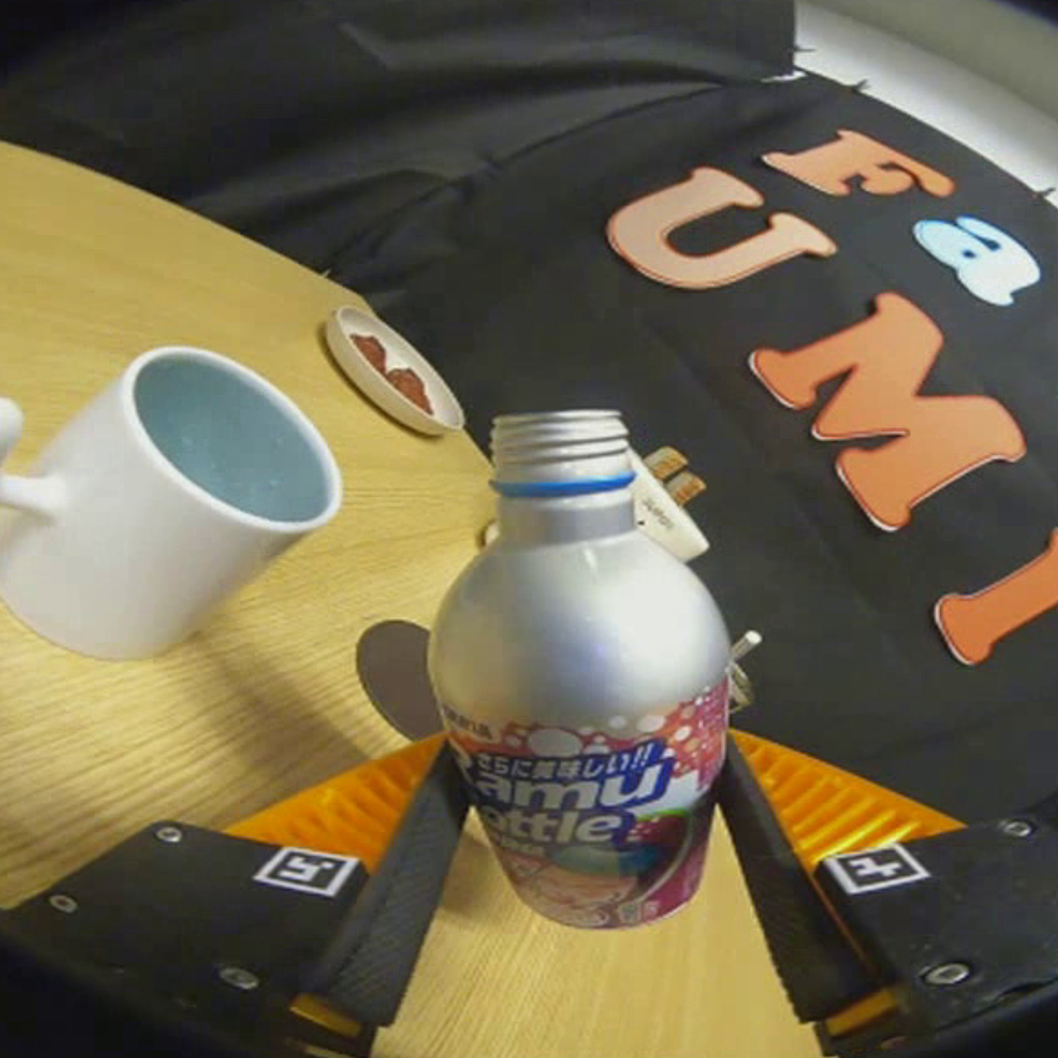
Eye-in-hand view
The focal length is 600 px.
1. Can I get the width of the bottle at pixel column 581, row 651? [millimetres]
60 millimetres
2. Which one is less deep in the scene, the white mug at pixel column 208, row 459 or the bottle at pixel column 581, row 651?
the bottle
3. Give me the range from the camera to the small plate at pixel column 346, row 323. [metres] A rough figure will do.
0.52 metres
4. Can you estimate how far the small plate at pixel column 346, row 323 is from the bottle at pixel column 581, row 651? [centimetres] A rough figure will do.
54 centimetres
